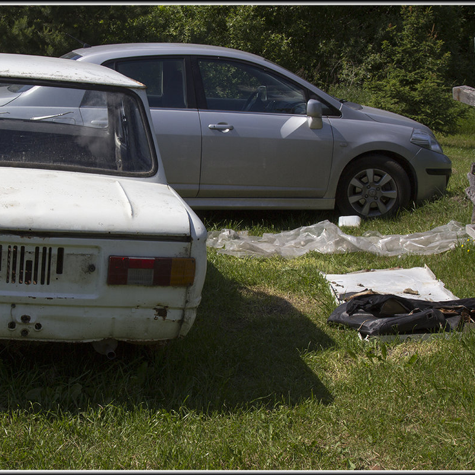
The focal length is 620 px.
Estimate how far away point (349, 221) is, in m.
6.64
